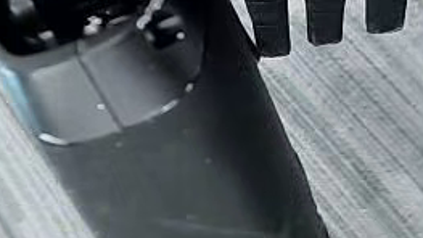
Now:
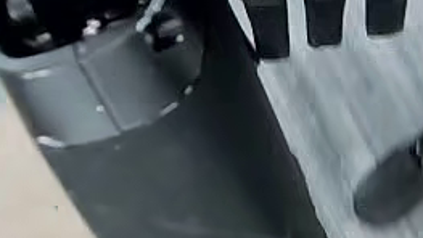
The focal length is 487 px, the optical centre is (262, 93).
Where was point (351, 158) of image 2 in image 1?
out of view
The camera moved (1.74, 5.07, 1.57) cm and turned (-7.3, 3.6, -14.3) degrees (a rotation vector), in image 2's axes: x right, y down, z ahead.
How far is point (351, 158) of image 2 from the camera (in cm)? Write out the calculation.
Same point in image 1: out of view, so can't triangulate
Estimated depth ≈ 61.1 cm
